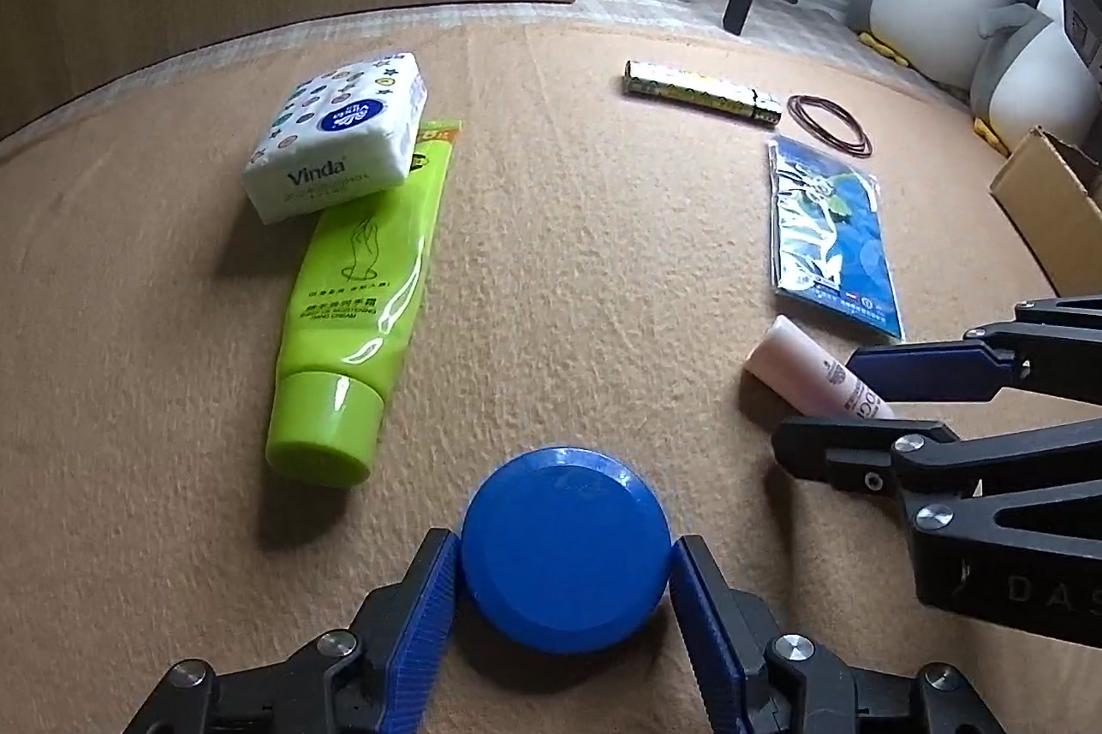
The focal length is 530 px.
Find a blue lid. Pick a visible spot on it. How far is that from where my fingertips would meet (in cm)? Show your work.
Where the fingertips would meet: pixel (564, 542), depth ≈ 13.1 cm
Blue lid: pixel (565, 549), depth ≈ 11.6 cm
Ahead = object depth − fingertip depth = 11.6 − 13.1 = -1.5 cm
Right of the fingertips ≈ 0.0 cm
Down from the fingertips ≈ -0.2 cm
Straight-line distance = √(ahead² + right² + down²) = √((-1.5)² + 0.0² + (-0.2)²) = 1.5 cm
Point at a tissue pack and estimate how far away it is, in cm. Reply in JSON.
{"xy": [336, 134], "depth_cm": 13.5}
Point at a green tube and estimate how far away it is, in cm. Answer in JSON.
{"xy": [358, 310], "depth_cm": 13.2}
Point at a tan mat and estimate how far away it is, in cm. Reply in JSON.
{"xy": [563, 250], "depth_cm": 17.5}
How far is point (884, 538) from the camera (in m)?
0.144
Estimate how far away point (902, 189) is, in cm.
23.3
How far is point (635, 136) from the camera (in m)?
0.211
